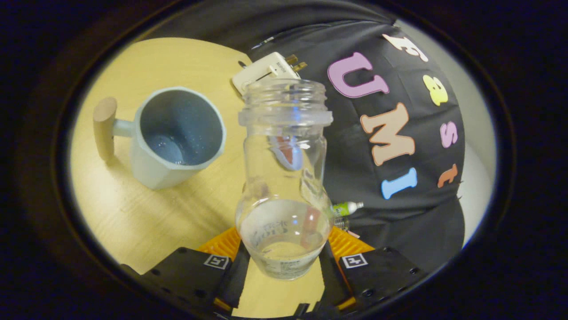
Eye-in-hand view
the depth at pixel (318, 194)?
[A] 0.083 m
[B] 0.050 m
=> A
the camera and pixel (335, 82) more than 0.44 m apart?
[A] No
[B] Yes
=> B
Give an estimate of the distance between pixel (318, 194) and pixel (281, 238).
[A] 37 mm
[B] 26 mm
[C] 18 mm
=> A
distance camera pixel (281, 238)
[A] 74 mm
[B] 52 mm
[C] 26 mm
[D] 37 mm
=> A
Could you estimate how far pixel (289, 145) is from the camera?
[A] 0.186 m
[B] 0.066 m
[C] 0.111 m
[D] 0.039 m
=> B
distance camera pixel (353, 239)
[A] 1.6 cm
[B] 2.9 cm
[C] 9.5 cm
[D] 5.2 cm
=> C
